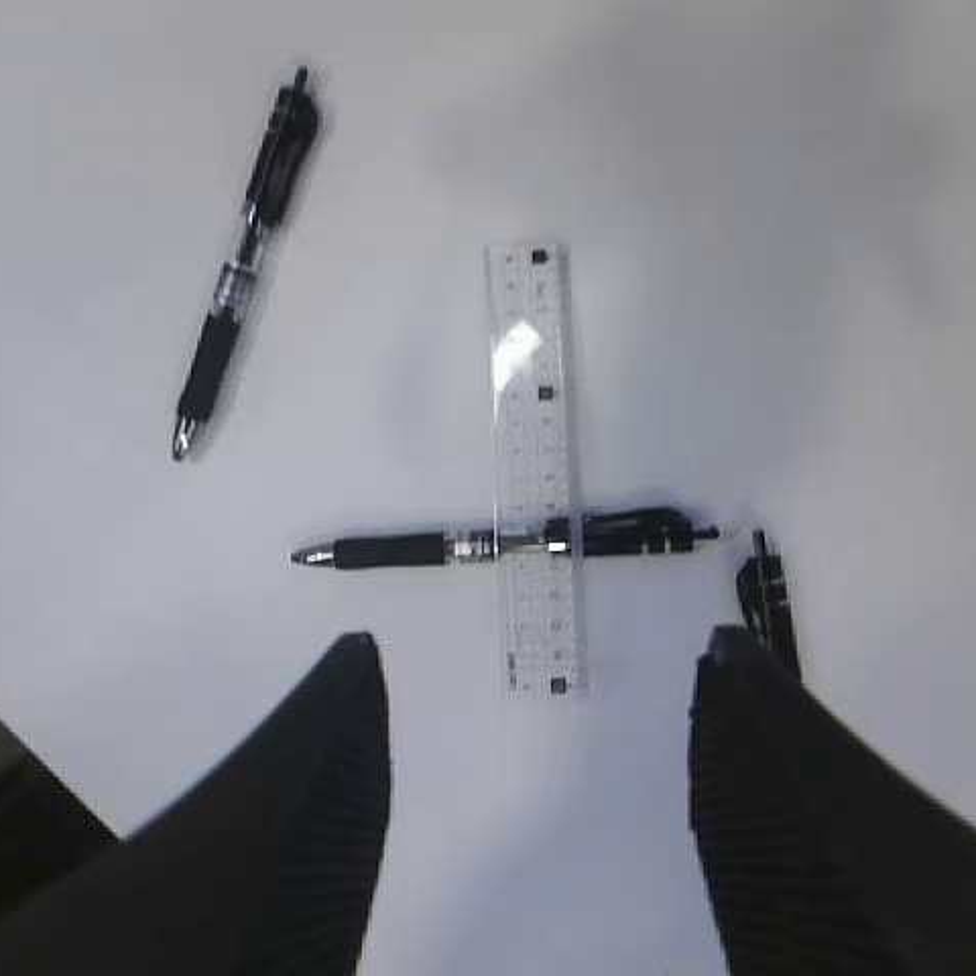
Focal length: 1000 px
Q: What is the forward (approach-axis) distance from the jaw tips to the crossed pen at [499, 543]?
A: approximately 199 millimetres
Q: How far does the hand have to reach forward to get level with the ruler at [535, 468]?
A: approximately 210 millimetres
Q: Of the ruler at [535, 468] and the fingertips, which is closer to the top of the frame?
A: the ruler at [535, 468]
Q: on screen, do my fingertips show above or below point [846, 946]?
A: above
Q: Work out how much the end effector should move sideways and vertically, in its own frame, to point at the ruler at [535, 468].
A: 4 millimetres right; 75 millimetres down
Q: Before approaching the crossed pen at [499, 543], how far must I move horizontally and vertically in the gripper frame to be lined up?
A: 8 millimetres left; 98 millimetres down
